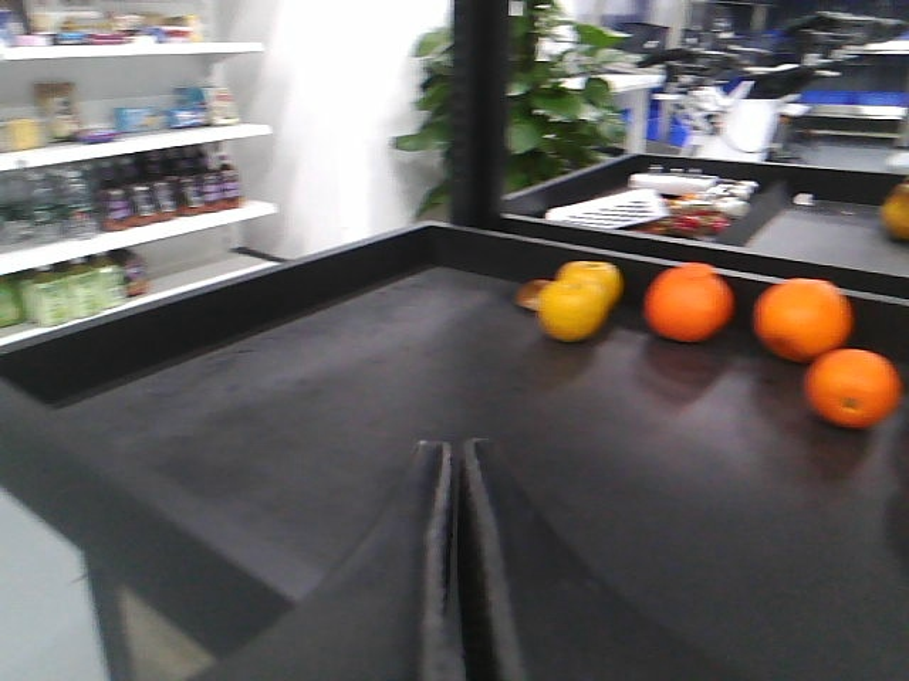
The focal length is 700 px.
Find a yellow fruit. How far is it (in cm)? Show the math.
Position in the image: (573, 311)
Edges: (539, 310), (608, 310)
Apparent size = 608 − 539 = 69 px
Physical size ≈ 9.0 cm
Depth = focal length × physical size / apparent size = 700 × 9.0 / 69 = 91.3 cm
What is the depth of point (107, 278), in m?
2.440
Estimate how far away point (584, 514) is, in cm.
56.7
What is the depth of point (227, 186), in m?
2.723
